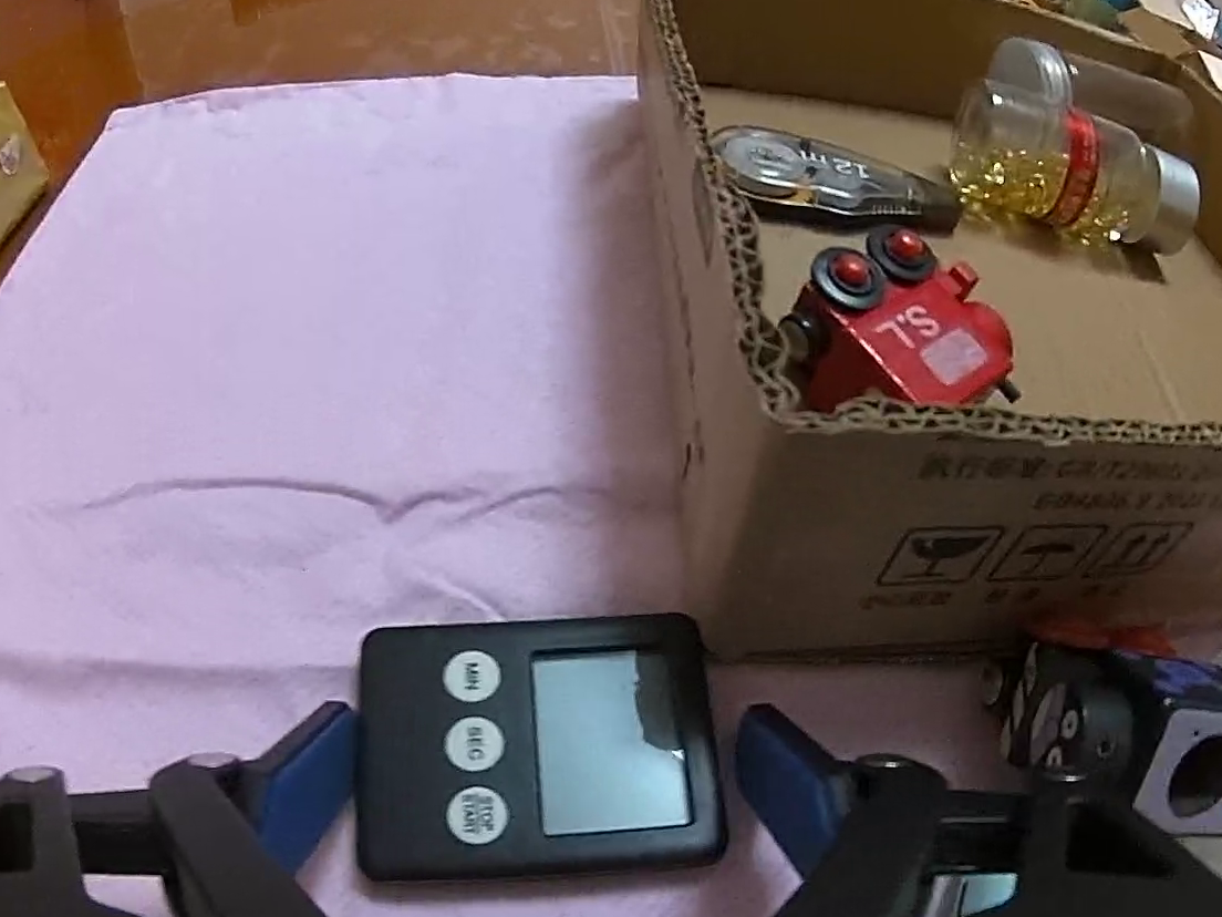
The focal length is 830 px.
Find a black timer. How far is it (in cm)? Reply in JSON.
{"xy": [534, 747], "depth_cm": 14.6}
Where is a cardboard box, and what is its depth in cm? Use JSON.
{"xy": [1203, 456], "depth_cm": 10.9}
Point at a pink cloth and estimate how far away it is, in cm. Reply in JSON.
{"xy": [318, 367], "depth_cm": 21.6}
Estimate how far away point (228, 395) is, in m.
0.211
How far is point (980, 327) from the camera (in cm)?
17.0
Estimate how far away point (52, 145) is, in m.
0.306
